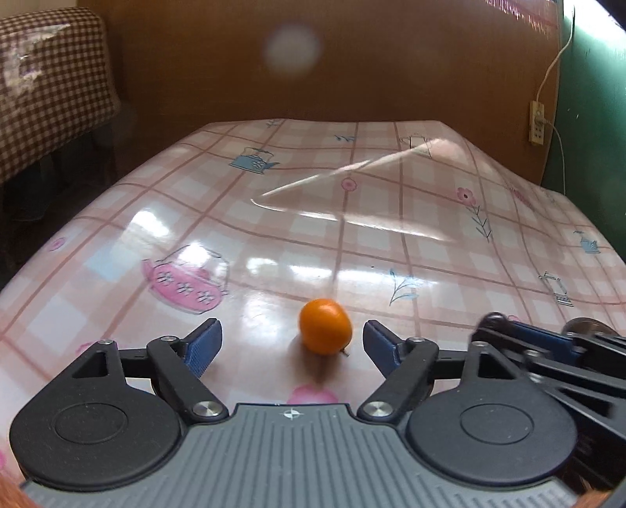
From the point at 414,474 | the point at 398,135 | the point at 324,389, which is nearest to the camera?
the point at 414,474

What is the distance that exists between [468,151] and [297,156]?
246 mm

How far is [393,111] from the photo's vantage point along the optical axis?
717 mm

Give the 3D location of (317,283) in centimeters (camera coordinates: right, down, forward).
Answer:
(1.3, 1.9, 19.4)

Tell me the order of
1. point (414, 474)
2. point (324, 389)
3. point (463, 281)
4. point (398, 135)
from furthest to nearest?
1. point (398, 135)
2. point (463, 281)
3. point (324, 389)
4. point (414, 474)

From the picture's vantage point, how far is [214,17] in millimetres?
580

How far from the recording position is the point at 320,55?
64.9cm

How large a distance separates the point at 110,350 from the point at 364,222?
0.748 feet

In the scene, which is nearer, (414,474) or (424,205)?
(414,474)

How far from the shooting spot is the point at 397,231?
255 millimetres

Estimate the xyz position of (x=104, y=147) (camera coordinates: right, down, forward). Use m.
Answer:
(-0.640, -0.357, 0.757)

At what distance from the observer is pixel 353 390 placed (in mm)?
135

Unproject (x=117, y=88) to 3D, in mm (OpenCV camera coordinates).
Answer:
(-571, -526, 676)

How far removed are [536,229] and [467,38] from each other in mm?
684

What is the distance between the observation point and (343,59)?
2.137 ft

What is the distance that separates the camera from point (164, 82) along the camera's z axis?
68.2cm

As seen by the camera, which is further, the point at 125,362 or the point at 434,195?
the point at 434,195

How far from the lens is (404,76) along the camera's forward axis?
25.96 inches

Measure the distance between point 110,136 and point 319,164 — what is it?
0.832 m

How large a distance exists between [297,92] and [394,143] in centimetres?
47.6

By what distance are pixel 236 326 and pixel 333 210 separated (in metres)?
0.155

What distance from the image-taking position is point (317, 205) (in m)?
0.271

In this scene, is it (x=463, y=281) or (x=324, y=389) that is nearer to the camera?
(x=324, y=389)
